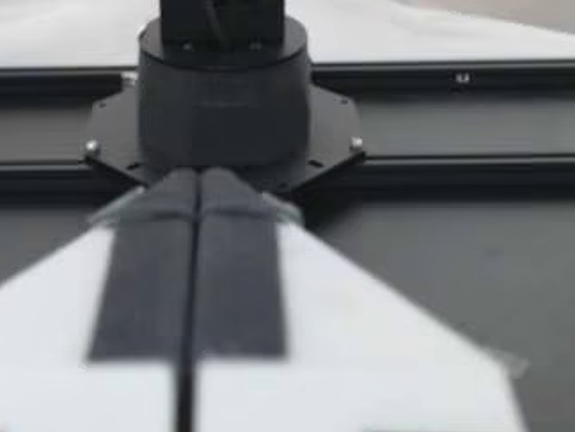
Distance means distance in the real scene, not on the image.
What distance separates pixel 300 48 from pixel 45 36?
43.7 centimetres

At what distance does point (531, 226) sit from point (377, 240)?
0.11 m

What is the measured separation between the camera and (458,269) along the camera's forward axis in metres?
0.75

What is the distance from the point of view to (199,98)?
0.75 meters

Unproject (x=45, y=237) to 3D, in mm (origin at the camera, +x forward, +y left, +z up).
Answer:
(771, 167, -15)

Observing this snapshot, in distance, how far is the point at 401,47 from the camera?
1.14 metres

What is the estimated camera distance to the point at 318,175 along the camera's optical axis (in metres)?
0.81

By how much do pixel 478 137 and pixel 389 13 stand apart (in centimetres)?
31.7

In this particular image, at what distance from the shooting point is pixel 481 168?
861 millimetres

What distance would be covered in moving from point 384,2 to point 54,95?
1.321ft

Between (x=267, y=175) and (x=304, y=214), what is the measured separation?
4.4 cm

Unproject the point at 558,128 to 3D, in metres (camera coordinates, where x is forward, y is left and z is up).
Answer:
(0.965, -0.224, 0.073)

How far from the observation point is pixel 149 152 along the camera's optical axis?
0.79 meters

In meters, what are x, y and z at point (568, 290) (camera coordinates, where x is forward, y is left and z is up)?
(0.728, -0.176, -0.047)

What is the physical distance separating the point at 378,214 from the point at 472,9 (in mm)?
473

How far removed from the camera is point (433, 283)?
73.3 cm

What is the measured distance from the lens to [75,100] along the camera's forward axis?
3.303 feet

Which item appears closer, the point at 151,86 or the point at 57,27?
the point at 151,86

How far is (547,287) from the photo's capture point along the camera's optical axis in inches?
28.79
